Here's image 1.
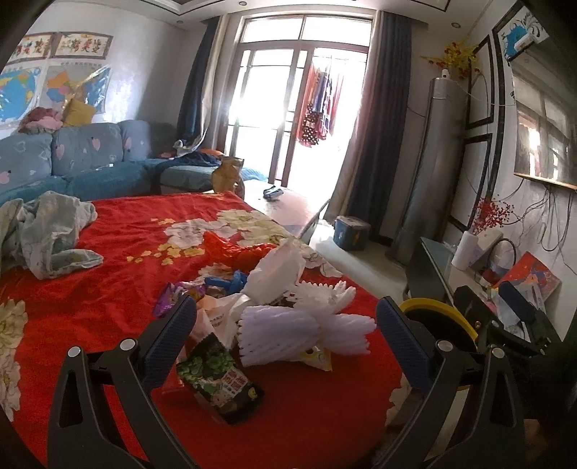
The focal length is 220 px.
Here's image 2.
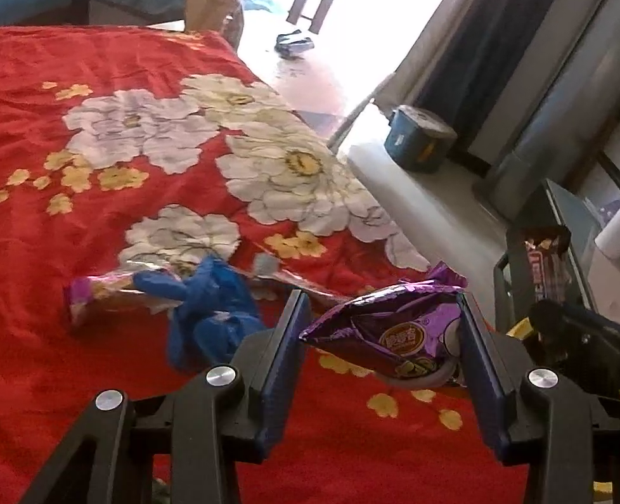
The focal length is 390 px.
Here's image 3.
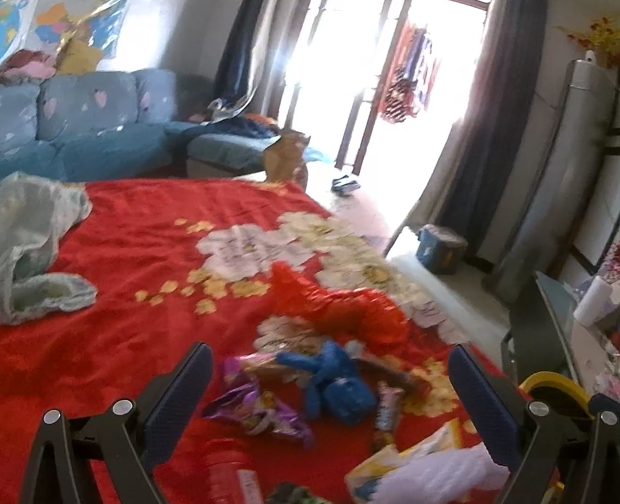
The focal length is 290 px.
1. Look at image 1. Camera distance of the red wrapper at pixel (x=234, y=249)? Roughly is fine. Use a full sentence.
The distance between the lens and the red wrapper at pixel (x=234, y=249) is 0.36 metres.
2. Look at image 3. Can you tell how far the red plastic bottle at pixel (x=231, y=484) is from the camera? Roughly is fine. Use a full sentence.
From the look of it, the red plastic bottle at pixel (x=231, y=484) is 0.13 metres from the camera.
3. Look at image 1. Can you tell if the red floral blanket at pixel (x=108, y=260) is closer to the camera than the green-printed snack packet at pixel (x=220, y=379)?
no
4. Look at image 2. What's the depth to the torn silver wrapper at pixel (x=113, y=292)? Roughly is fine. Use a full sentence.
The depth of the torn silver wrapper at pixel (x=113, y=292) is 0.20 metres.
